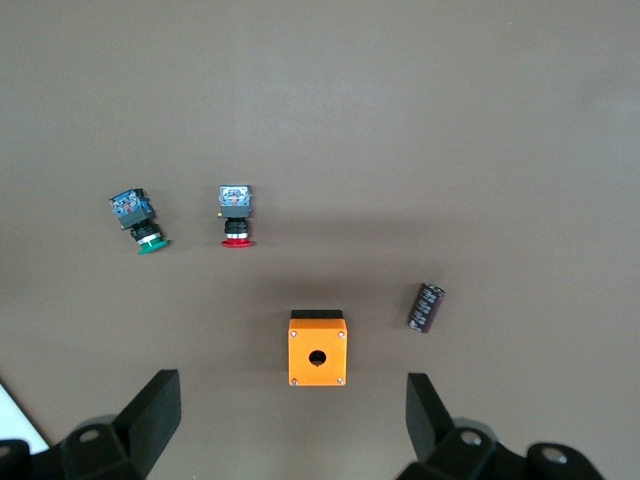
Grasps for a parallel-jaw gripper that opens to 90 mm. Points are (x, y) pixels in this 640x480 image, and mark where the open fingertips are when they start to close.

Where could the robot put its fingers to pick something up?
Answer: [[403, 300], [443, 312]]

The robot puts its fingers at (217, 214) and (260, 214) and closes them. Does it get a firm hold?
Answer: Yes

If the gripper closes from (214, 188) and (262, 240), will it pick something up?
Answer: Yes

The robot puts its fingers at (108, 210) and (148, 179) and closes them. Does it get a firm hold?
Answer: Yes

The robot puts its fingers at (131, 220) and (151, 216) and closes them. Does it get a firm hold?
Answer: No

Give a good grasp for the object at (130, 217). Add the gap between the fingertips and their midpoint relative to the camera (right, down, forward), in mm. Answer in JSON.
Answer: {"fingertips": [[115, 232], [169, 208]], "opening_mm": 77, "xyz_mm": [-230, -27, 492]}

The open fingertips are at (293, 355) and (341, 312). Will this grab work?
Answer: No

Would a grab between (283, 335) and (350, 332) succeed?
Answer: Yes

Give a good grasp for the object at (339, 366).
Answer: [[283, 346], [351, 345]]

